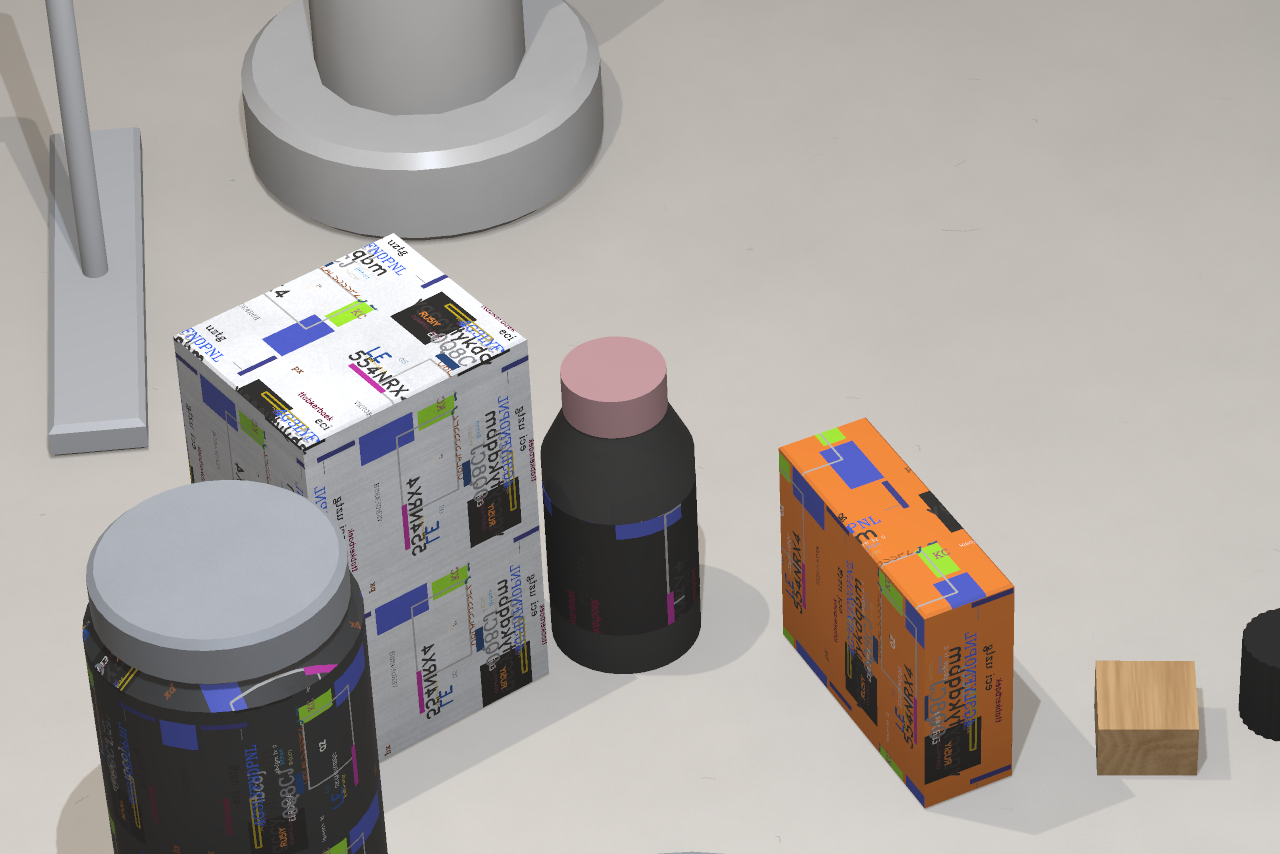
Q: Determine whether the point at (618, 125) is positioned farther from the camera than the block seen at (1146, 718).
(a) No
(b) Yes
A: (b) Yes
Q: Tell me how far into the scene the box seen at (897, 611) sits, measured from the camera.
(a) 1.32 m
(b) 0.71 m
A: (a) 1.32 m
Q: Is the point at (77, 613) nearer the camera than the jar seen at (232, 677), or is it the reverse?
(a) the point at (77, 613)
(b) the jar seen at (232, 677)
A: (b) the jar seen at (232, 677)
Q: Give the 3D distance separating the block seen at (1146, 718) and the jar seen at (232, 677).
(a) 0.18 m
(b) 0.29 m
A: (b) 0.29 m
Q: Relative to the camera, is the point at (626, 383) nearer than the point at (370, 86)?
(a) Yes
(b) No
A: (a) Yes
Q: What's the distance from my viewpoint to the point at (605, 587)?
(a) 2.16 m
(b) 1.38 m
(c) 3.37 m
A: (b) 1.38 m
